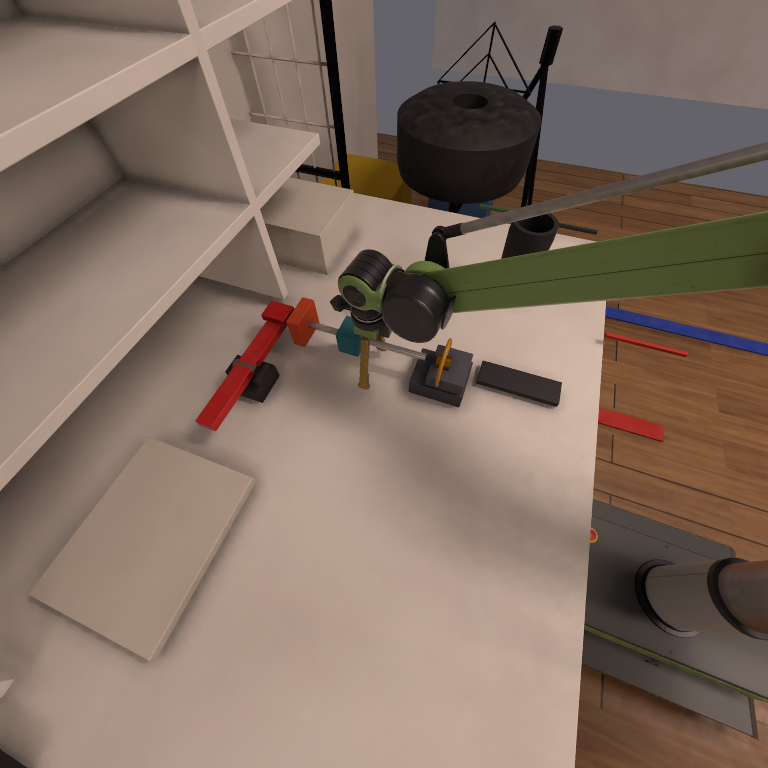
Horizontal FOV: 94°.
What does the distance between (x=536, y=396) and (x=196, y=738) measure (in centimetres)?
82.2

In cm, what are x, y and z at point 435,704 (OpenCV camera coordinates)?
(7.7, 48.0, 53.2)

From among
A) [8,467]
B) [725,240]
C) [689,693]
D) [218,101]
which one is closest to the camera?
[725,240]

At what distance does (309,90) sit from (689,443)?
2335mm

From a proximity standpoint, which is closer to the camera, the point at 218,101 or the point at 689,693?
the point at 218,101

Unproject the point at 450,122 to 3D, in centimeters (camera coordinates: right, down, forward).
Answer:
(21.6, -84.9, 115.2)

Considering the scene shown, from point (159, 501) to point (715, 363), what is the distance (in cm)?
236.0

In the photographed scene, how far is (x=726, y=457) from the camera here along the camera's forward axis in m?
1.511

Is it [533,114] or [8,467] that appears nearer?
[8,467]

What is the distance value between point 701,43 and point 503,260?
4494mm

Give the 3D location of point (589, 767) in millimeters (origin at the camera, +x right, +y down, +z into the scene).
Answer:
(599, 1117, 1034)

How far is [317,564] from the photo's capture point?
2.075 feet

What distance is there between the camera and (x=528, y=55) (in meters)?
3.433

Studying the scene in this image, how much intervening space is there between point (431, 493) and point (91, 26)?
0.922 meters

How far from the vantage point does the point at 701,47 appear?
9.899 feet

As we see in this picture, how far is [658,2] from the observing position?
2.907 m

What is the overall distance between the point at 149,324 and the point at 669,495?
183.8 centimetres

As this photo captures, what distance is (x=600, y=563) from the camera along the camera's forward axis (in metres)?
1.087

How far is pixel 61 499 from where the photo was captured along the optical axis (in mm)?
700

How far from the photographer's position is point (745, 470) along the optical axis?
1.481 meters

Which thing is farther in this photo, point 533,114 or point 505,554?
point 533,114

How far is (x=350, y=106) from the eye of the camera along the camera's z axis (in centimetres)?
203.9

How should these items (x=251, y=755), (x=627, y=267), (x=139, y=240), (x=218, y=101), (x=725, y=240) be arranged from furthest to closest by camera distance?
(x=139, y=240) > (x=218, y=101) > (x=251, y=755) > (x=627, y=267) > (x=725, y=240)
